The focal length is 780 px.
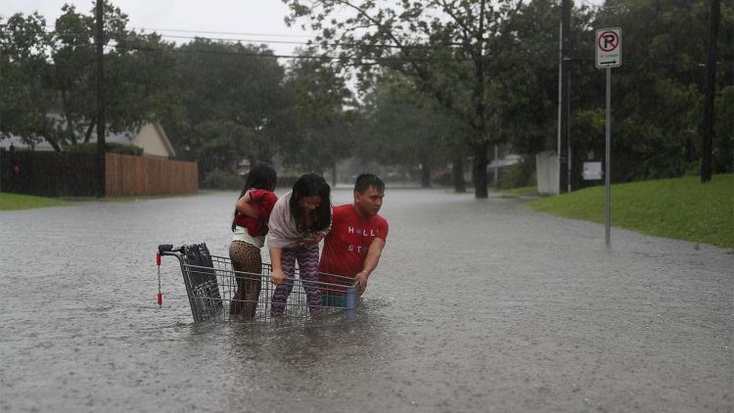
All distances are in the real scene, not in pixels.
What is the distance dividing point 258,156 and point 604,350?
70325mm

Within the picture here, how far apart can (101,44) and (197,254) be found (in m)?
29.0

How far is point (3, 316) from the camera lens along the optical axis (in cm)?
617

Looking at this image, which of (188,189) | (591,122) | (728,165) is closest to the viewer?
(728,165)

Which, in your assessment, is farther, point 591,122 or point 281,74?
point 281,74

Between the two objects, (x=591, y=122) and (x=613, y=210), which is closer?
(x=613, y=210)

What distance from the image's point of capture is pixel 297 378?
4.34m

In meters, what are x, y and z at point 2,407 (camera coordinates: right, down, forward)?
(-1.76, 0.97, 3.79)

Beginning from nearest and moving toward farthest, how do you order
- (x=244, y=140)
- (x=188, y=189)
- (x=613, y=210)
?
(x=613, y=210) < (x=188, y=189) < (x=244, y=140)

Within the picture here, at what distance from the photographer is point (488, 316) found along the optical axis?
625 cm

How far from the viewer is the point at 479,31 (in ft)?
120

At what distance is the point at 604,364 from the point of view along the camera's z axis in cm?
466

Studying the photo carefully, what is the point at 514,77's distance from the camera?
34.5 meters

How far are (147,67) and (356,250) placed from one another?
111 ft

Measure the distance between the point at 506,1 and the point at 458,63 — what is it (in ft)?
12.4

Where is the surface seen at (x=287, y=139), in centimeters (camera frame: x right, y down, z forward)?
(-797, -670, 7844)

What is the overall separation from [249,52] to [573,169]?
41211 millimetres

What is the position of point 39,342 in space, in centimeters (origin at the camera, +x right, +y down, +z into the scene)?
(-219, 91, 526)

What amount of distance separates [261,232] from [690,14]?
31.3m

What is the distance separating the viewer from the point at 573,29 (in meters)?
36.8

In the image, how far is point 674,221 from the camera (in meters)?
15.9

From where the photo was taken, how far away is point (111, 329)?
568 cm

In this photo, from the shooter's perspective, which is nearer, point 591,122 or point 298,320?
point 298,320
